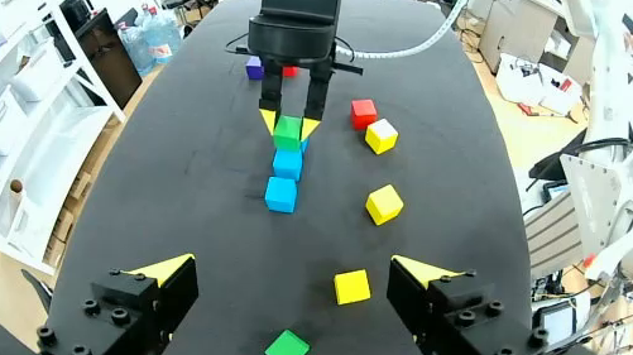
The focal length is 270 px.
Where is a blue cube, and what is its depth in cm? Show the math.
Position in the image: (281, 193)
Edges: (278, 211), (283, 178)
Span in pixels = sqrt((283 - 278)^2 + (211 - 178)^2) = 33 px
Real span ≈ 4.0 cm
Distance = focal length * real span / span in pixels = 270 * 4.0 / 33 = 32.7 cm
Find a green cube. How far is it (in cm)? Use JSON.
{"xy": [288, 346], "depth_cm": 21.0}
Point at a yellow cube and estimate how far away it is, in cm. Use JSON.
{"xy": [350, 283], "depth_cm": 23.9}
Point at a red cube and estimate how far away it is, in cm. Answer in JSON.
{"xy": [364, 115], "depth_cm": 35.7}
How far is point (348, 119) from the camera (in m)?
0.393
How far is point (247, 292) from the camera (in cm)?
26.8
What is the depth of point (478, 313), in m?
0.054
